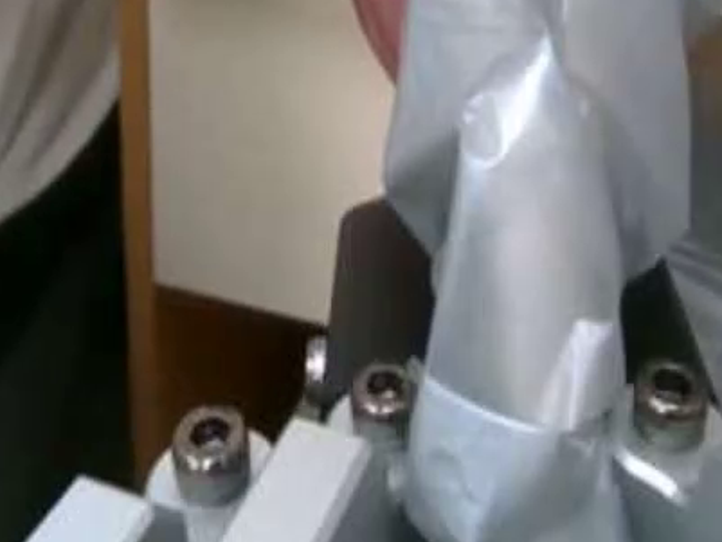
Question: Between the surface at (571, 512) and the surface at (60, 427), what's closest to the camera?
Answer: The surface at (571, 512) is closer.

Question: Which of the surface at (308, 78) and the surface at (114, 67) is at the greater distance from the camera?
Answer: My answer is the surface at (114, 67).

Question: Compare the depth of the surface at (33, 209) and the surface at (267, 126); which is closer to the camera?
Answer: Looks like the surface at (267, 126).

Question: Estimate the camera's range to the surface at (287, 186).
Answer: Around 0.367 m.

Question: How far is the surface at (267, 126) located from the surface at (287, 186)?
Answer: About 0.021 m apart.

